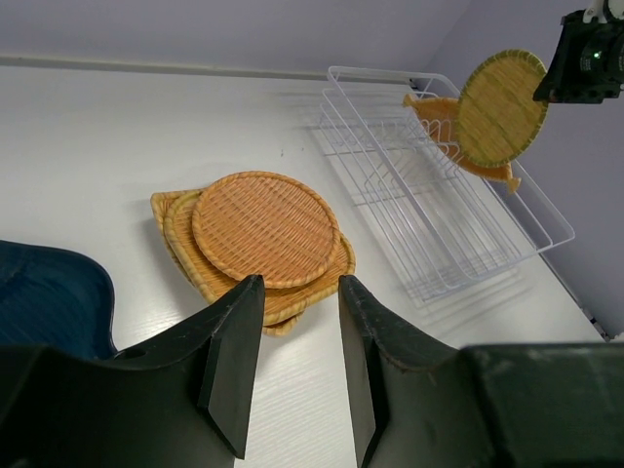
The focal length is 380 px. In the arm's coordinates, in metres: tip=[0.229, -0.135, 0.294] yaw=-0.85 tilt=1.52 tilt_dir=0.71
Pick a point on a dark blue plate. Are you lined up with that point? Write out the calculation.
Dark blue plate: pixel (57, 296)
Going straight down, the gripper lands at: (196, 420)
Error right in the image ≈ -0.151 m
Error up in the image ≈ 0.094 m
Image right, in the arm's axes = (cos(yaw), sin(yaw)) = (cos(-0.85), sin(-0.85)) = (0.660, -0.751)
Image up, in the arm's axes = (-sin(yaw), cos(yaw)) = (0.751, 0.660)
Move = error right × image right + error up × image up = -0.151 × (0.660, -0.751) + 0.094 × (0.751, 0.660) = (-0.029, 0.175) m
Goal = tip + move = (0.229, -0.135) + (-0.029, 0.175) = (0.200, 0.040) m
Length of the move = √((-0.029)² + 0.175²) = 0.177 m
Lined up (within 0.02 m)? 0.177 ≥ 0.02, so no
